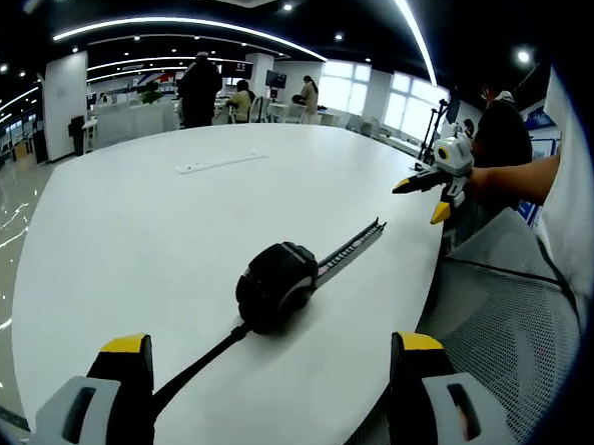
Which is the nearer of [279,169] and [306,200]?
[306,200]

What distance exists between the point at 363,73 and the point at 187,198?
249.90 inches

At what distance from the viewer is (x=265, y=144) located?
0.822 metres

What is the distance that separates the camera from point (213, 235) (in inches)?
12.17

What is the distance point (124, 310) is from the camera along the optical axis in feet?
0.547

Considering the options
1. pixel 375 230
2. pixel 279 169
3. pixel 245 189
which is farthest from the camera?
pixel 279 169

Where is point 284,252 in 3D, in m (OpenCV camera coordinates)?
(-0.011, 0.027, 0.187)

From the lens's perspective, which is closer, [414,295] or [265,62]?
[414,295]

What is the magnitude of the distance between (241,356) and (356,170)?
2.357 ft

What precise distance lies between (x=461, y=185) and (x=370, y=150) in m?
1.004

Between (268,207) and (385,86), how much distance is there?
5.966 metres

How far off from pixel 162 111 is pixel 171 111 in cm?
5.6

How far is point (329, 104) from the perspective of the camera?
225.65 inches

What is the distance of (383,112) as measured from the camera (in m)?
4.786

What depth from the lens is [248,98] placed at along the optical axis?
10.387 ft

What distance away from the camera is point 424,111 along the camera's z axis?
4098mm

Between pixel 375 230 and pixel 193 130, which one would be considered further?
pixel 193 130

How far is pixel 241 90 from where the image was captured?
3.147 m

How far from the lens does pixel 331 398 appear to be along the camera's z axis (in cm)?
14.8

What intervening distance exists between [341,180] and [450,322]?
0.486 metres

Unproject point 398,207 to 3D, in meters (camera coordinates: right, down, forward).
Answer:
(0.286, -0.045, 0.550)

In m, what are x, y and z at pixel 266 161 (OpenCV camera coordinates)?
(-0.092, -0.191, 0.638)

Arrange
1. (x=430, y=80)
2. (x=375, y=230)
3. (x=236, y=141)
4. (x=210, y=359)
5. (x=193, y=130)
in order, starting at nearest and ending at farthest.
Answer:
1. (x=210, y=359)
2. (x=375, y=230)
3. (x=236, y=141)
4. (x=193, y=130)
5. (x=430, y=80)
